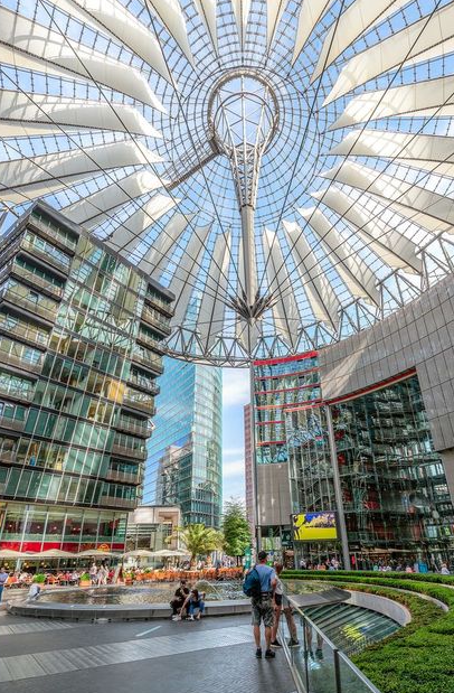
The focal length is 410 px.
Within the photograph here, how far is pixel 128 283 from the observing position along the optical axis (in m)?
48.5

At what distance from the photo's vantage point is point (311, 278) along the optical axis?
41624 mm

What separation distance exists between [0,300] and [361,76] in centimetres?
3250

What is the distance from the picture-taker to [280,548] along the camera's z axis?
4511 cm

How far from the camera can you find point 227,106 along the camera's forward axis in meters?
37.0

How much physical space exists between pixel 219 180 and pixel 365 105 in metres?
18.0

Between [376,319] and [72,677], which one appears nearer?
[72,677]

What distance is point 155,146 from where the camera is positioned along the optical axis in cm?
3489

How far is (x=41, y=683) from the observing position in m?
5.86

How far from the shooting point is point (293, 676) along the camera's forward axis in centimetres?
578

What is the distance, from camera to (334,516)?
38.9m

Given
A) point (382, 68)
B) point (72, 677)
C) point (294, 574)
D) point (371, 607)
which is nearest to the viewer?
point (72, 677)

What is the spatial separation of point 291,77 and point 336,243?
43.2 feet

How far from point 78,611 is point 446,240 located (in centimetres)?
3616

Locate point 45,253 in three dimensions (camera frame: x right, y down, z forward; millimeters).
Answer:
(-17565, -8891, 40611)

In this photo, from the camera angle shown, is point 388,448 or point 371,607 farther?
point 388,448

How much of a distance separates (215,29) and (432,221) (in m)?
20.4

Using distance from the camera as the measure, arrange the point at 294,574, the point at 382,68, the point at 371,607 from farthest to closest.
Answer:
the point at 294,574 > the point at 382,68 > the point at 371,607

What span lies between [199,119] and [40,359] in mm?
25723

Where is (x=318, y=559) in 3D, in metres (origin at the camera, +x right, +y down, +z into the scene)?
(9.52, 22.23, 41.31)

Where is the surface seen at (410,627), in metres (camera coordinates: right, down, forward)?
(4.20, 6.41, 8.89)

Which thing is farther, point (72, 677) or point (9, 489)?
point (9, 489)

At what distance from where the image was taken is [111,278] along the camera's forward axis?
46618 millimetres
